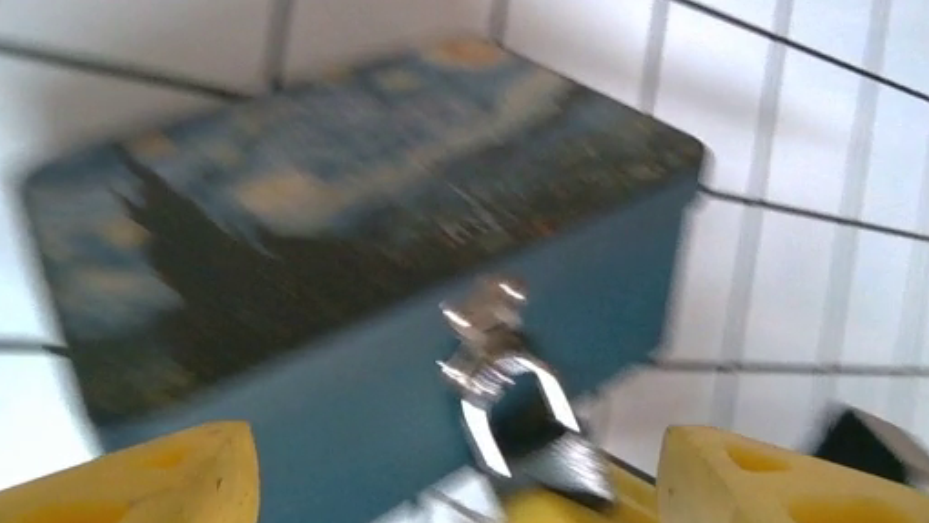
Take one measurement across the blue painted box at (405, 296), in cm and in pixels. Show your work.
Actual size ≈ 15.5 cm
Opposite edges: (82, 395), (682, 213)
Size in the image = √((682 − 82)² + (395 − 213)²) = 627 px
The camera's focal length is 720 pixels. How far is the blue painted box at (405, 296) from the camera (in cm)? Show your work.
Depth = focal length × actual size ÷ size in the image = 720 × 15.5 ÷ 627 = 17.8 cm
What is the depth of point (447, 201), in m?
0.192
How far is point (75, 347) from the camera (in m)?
0.151
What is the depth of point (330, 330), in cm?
15.3
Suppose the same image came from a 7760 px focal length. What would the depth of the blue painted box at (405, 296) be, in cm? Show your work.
Depth = focal length × actual size ÷ size in the image = 7760 × 15.5 ÷ 627 = 191.8 cm
